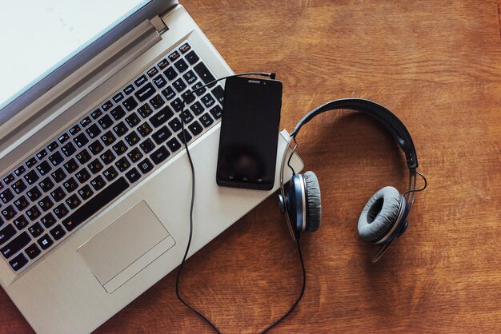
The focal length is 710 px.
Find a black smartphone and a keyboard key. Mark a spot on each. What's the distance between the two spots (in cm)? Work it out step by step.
Black smartphone: pixel (249, 133), depth ~ 92.3 cm
Keyboard key: pixel (95, 204), depth ~ 90.3 cm
Gap in the image plane ~ 21.7 cm
Depth gap = 92.3 - 90.3 = 2.0 cm
Distance = sqrt(gap in the image plane**2 + depth gap**2) = sqrt(21.7**2 + 2.0**2) = 21.8 cm
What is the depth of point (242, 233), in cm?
95.6
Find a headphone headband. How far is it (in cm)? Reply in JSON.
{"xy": [377, 116], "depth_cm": 94.8}
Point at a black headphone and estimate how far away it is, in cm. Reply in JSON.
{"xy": [376, 208], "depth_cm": 94.2}
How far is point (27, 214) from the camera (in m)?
0.894
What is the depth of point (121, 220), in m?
0.910
